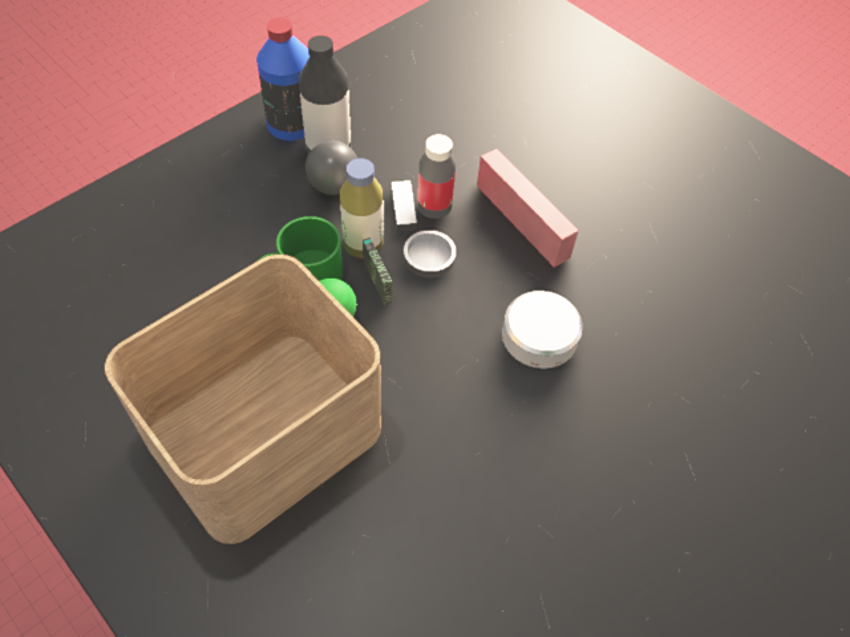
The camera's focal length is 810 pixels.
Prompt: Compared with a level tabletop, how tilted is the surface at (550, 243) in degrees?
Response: 90

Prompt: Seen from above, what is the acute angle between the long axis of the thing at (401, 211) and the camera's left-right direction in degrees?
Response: 83

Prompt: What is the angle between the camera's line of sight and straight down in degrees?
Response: 34

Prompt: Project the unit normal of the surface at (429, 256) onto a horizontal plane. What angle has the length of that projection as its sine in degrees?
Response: 0

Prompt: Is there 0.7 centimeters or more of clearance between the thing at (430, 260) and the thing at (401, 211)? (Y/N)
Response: Y

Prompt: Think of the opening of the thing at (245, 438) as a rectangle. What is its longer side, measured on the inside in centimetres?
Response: 19.7

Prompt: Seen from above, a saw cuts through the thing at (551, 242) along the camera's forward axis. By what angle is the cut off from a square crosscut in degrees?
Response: 56

